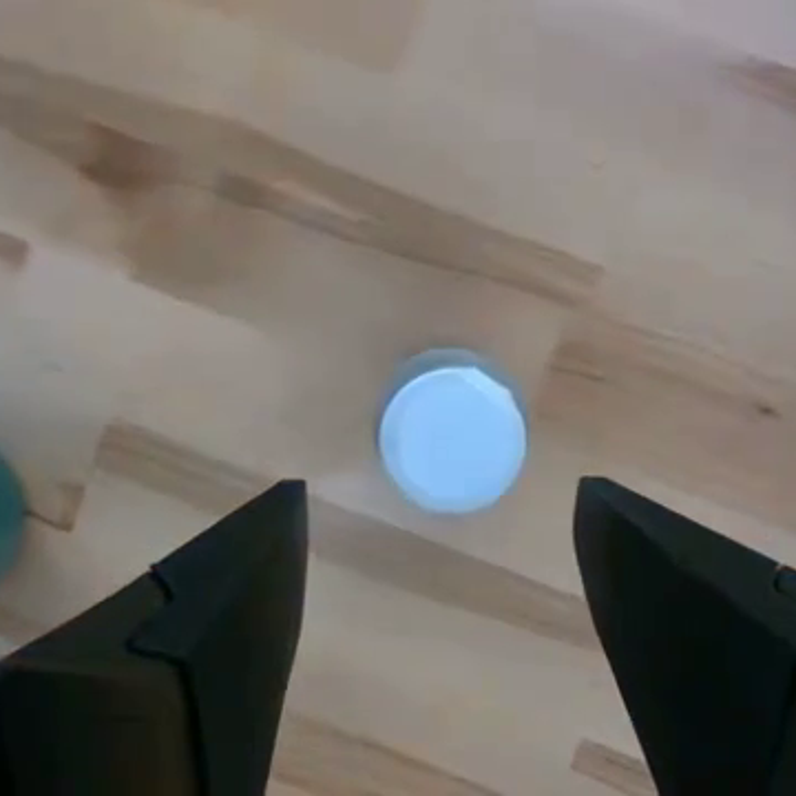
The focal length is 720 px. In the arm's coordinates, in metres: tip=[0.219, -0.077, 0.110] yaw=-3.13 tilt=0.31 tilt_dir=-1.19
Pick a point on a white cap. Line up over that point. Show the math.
White cap: at (454, 423)
Going straight down, the gripper lands at: (462, 484)
Gap right in the picture ≈ -0.002 m
Gap up in the picture ≈ 0.011 m
Picture right, in the arm's axes = (cos(yaw), sin(yaw)) = (cos(-3.13), sin(-3.13)) = (-1.000, -0.012)
Picture up, in the arm's axes = (-sin(yaw), cos(yaw)) = (0.012, -1.000)
Move = gap right × picture right + gap up × picture up = -0.002 × (-1.000, -0.012) + 0.011 × (0.012, -1.000) = (0.002, -0.011) m
New position = tip + move = (0.219, -0.077) + (0.002, -0.011) = (0.221, -0.088) m
Length of the move = √(0.002² + (-0.011)²) = 0.011 m
Lined up before moving (within 0.02 m)? 0.011 < 0.02, so yes
